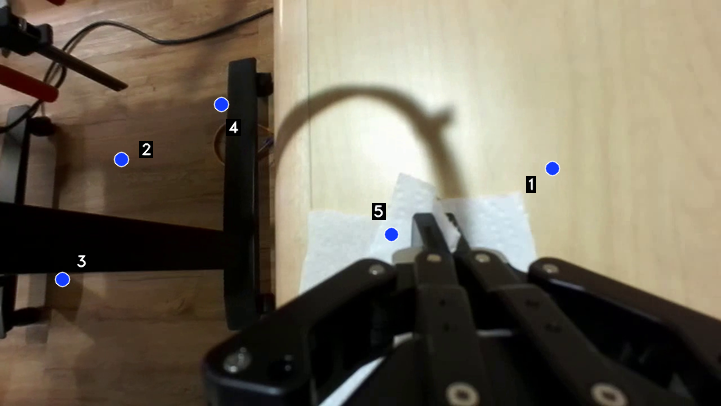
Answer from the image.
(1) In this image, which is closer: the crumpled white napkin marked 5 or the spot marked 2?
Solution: the crumpled white napkin marked 5
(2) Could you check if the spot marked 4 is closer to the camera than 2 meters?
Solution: yep
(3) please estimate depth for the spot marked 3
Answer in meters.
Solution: 1.193 meters
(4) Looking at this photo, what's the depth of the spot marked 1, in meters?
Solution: 0.174 meters
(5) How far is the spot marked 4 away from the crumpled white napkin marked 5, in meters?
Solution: 1.069 meters
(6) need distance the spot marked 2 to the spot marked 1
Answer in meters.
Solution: 1.285 meters
